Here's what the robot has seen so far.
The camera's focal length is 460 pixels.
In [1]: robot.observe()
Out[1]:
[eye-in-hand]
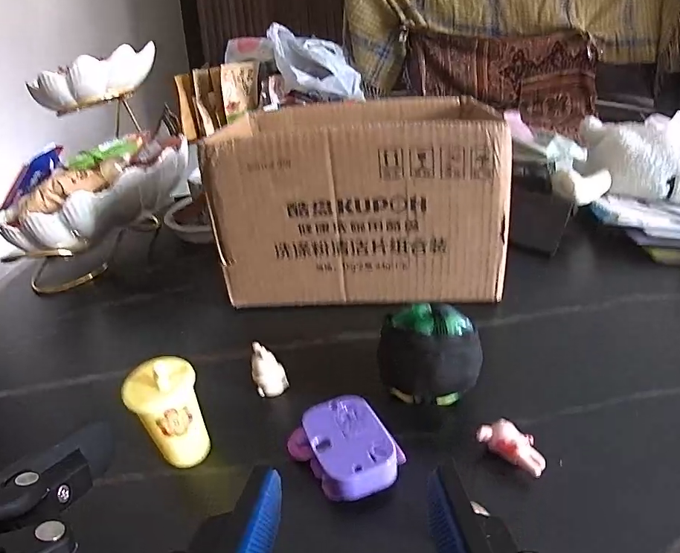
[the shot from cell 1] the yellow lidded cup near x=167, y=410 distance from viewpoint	0.222 metres
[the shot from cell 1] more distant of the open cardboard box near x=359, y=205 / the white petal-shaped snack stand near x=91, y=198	the white petal-shaped snack stand
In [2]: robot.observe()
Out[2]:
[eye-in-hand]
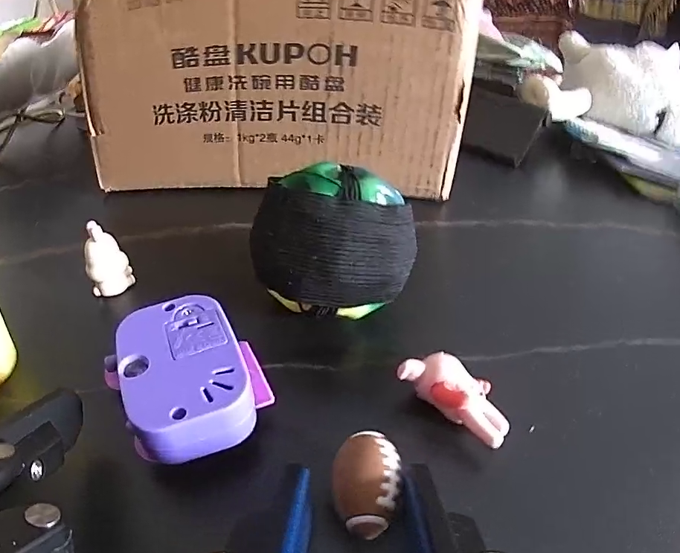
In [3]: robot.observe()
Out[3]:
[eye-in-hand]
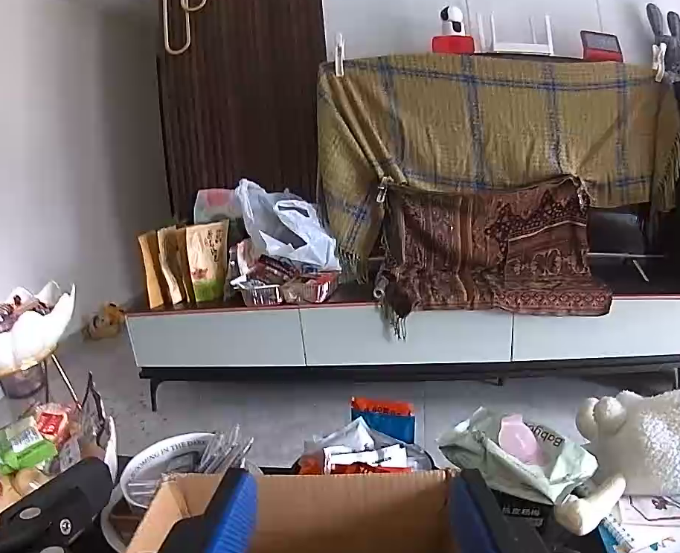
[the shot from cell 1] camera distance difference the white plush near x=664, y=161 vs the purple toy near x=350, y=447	0.239 metres
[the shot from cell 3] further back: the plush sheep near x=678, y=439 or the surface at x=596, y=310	the surface at x=596, y=310
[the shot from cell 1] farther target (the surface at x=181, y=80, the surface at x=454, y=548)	the surface at x=181, y=80
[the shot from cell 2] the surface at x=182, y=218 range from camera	0.256 metres
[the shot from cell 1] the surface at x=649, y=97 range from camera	1.362 metres
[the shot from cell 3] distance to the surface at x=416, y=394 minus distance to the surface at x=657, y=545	1.151 metres
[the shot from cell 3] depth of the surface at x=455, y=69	1.361 metres
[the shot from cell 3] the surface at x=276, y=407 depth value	1.512 metres
